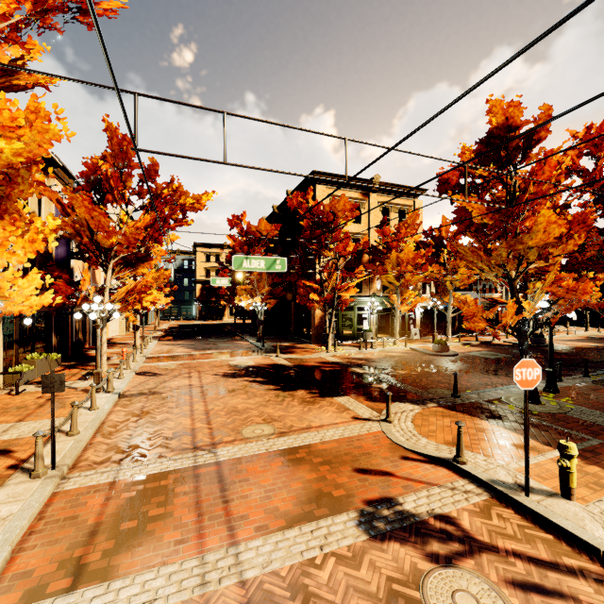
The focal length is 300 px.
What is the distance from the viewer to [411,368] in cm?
1614

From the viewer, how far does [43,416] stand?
925 centimetres

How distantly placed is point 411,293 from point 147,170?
1942 cm

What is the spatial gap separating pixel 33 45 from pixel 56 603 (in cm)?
954

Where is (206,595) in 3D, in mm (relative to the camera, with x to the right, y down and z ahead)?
(-1170, 3590, 3688)

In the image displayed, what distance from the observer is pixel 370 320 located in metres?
26.6

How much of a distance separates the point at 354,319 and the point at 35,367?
68.2ft

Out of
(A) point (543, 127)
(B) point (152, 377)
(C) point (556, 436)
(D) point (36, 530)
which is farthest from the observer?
(B) point (152, 377)

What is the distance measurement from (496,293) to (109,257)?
3752 centimetres

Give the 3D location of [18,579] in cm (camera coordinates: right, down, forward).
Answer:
(-367, 359, 391)

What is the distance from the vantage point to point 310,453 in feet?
23.4

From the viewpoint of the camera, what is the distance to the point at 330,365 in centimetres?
1692

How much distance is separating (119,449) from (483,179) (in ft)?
50.5

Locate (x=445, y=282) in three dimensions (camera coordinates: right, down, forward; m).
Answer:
(13.05, -1.75, 27.38)

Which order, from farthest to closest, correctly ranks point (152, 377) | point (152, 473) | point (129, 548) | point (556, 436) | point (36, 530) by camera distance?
point (152, 377) > point (556, 436) > point (152, 473) > point (36, 530) > point (129, 548)

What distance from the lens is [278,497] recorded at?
552 cm

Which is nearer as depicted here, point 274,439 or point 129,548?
point 129,548

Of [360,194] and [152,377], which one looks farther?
[360,194]

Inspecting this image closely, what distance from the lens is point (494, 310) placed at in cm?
1009

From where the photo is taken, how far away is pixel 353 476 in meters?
6.19

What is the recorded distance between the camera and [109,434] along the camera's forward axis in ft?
27.0

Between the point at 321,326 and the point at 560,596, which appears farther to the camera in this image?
the point at 321,326

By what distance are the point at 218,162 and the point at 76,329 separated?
24819 millimetres
